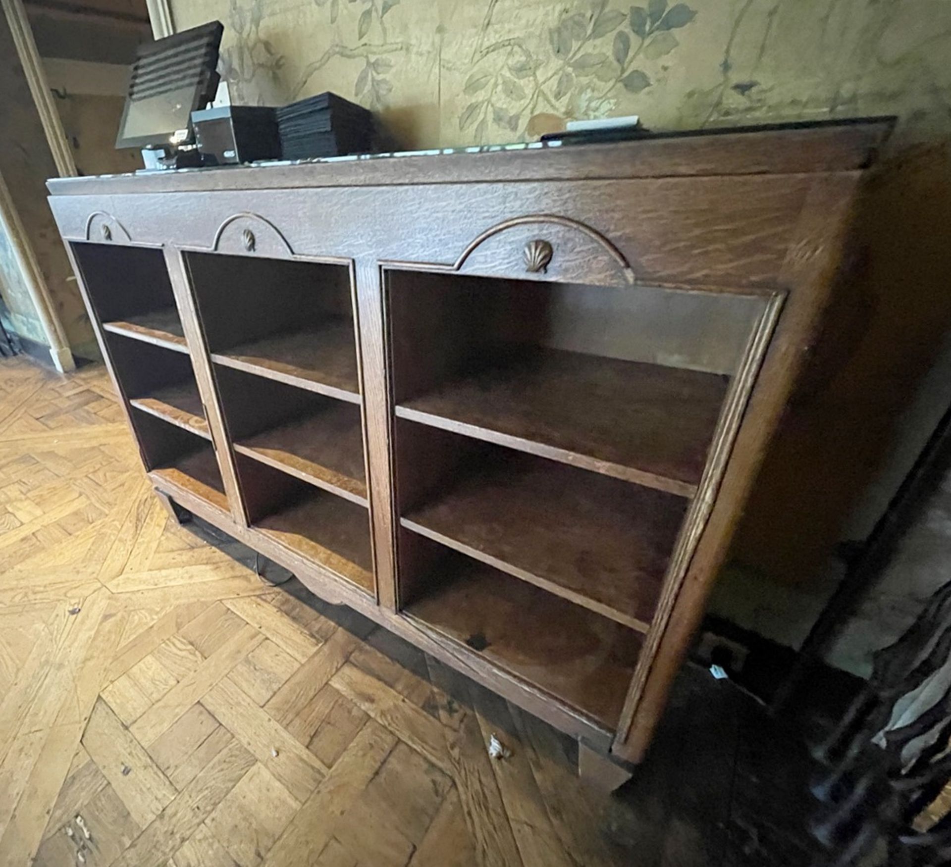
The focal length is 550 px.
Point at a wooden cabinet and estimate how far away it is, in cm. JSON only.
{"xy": [477, 383], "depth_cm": 106.7}
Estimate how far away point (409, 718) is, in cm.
126.3
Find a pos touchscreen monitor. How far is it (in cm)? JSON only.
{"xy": [170, 87], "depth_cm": 131.0}
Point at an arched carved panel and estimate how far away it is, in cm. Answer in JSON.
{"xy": [547, 252], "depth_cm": 74.1}
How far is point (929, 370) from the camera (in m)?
0.96
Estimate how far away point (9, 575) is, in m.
1.63
